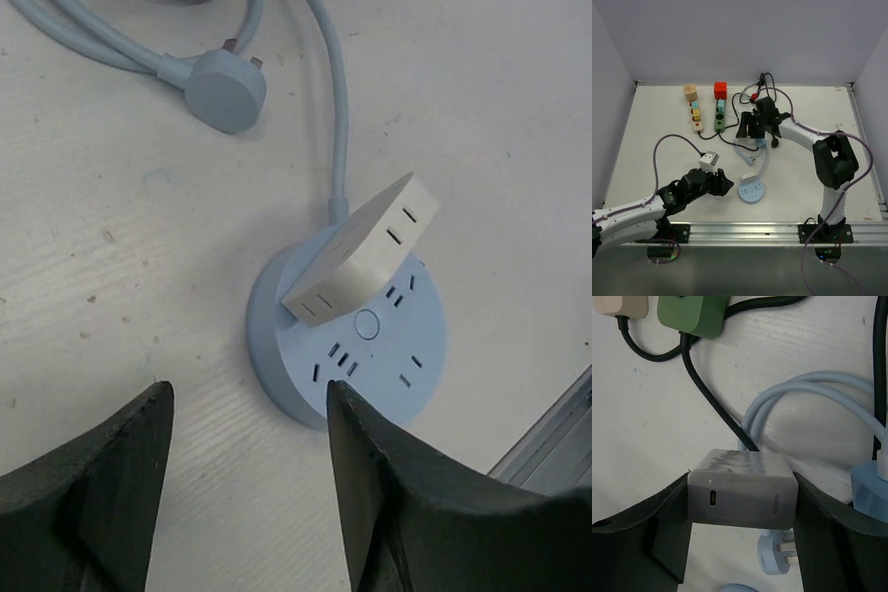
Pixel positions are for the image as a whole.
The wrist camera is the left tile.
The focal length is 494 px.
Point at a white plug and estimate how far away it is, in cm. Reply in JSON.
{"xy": [361, 253], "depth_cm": 16.5}
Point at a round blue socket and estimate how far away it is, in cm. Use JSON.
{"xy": [371, 366], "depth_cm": 22.9}
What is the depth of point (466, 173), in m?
0.33
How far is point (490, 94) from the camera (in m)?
0.36
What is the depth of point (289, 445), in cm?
23.3
